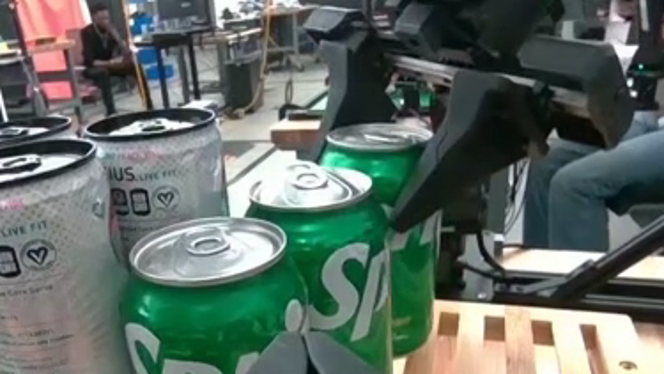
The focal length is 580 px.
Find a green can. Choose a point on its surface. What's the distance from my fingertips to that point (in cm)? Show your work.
Where the fingertips would meet: pixel (306, 360), depth ≈ 11.0 cm
Green can: pixel (314, 201), depth ≈ 22.5 cm
Forward = object depth - fingertip depth = 22.5 - 11.0 = 11.5 cm
Right of the fingertips ≈ 1.4 cm
Down from the fingertips ≈ -4.2 cm
Distance = √(forward² + right² + down²) = √(11.5² + 1.4² + (-4.2)²) = 12.3 cm
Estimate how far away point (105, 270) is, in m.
0.20
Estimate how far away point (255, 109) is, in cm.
532.5
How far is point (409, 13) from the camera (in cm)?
29.0
